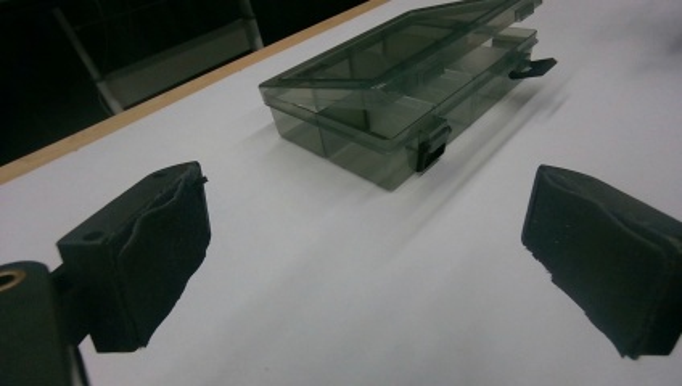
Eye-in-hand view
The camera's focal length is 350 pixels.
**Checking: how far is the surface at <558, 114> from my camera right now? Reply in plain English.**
It's roughly 10.5 inches from the lens.

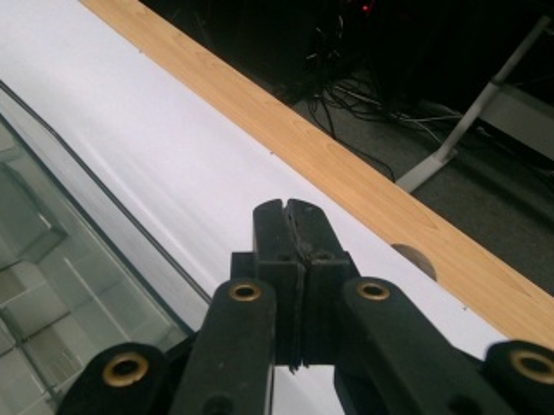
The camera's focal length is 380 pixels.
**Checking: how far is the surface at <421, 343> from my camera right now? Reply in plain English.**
It's roughly 2.3 inches from the lens.

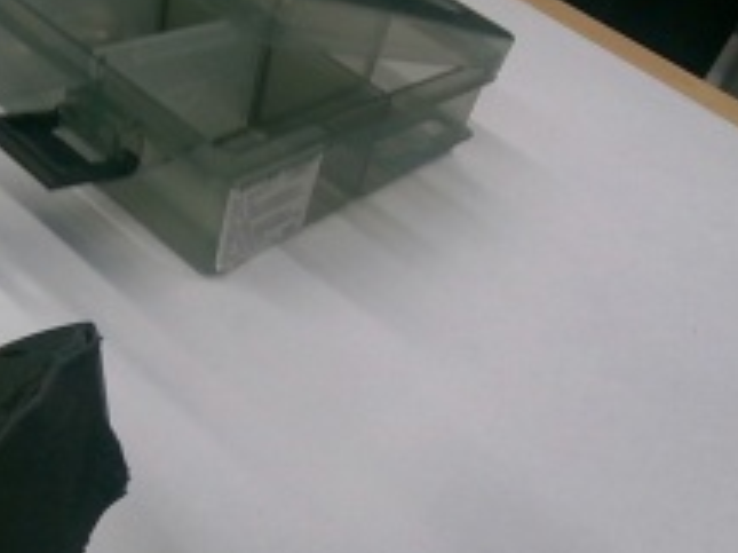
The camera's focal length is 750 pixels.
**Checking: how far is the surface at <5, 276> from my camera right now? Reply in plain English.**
It's roughly 7.2 inches from the lens.

